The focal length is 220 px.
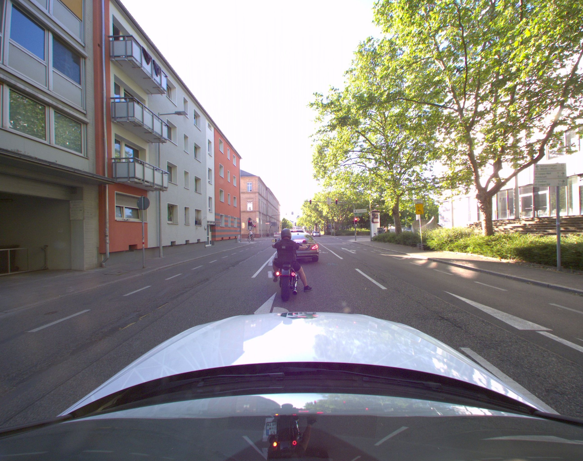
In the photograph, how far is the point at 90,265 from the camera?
908 cm

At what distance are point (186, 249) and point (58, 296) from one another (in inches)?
444

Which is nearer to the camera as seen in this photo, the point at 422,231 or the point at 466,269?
the point at 466,269

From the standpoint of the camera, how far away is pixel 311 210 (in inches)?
2966

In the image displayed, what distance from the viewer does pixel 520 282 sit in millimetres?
6390

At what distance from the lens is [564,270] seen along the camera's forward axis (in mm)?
7147

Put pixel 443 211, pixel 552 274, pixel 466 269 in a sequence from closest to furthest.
pixel 552 274, pixel 466 269, pixel 443 211

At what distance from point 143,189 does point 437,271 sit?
1460 centimetres

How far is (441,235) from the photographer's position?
13.5 metres

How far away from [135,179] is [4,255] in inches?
212

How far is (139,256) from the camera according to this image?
1189 cm

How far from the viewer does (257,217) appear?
48561 millimetres

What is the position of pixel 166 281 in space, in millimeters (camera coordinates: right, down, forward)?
(-4263, 1704, 7222)

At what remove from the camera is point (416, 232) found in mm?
16615

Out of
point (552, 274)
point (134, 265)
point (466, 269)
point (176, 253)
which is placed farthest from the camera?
point (176, 253)

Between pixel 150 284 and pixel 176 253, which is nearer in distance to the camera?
pixel 150 284

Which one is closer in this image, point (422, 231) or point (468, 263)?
point (468, 263)

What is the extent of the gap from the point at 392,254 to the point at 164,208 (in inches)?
577

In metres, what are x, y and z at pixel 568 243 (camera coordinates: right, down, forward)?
(9.36, 0.48, 7.49)

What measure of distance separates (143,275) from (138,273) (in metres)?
0.56

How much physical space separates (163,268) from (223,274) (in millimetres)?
4046

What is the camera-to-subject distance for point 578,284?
5696 millimetres

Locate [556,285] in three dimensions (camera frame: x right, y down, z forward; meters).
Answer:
(6.87, 1.47, 5.74)
